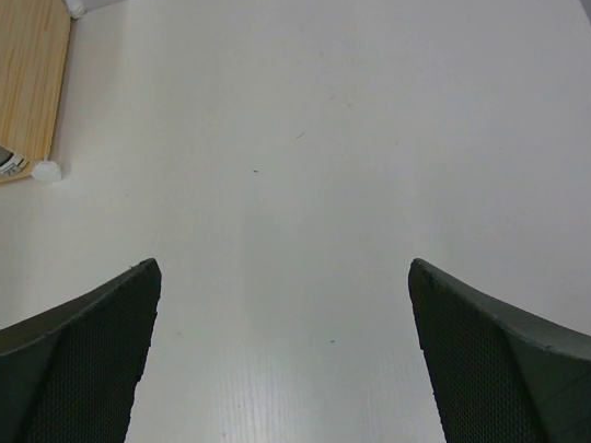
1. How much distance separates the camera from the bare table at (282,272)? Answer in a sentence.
The range from the camera to the bare table at (282,272) is 44.7 centimetres.
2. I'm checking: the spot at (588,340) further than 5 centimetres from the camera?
yep
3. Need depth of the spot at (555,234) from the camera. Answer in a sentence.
From where the picture was taken, the spot at (555,234) is about 39.6 centimetres away.
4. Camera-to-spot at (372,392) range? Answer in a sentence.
Measured from the camera, the spot at (372,392) is 39.0 centimetres away.
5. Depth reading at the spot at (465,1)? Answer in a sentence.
The spot at (465,1) lies at roughly 50.4 centimetres from the camera.
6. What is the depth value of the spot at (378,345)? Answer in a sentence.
The depth of the spot at (378,345) is 40.1 centimetres.
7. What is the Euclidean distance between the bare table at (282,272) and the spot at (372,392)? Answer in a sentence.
From the bare table at (282,272) to the spot at (372,392) it is 14.2 centimetres.
